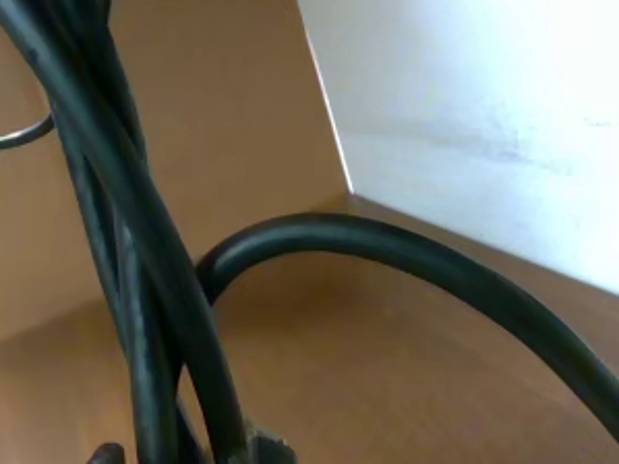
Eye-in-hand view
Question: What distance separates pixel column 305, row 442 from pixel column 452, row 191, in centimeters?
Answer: 40.2cm

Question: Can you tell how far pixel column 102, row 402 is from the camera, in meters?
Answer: 0.728m

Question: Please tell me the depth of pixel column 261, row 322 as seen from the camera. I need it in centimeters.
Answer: 81.7cm

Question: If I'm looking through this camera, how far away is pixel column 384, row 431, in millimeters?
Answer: 595mm

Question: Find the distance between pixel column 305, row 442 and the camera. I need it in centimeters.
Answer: 60.4cm

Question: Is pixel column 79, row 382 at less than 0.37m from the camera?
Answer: no

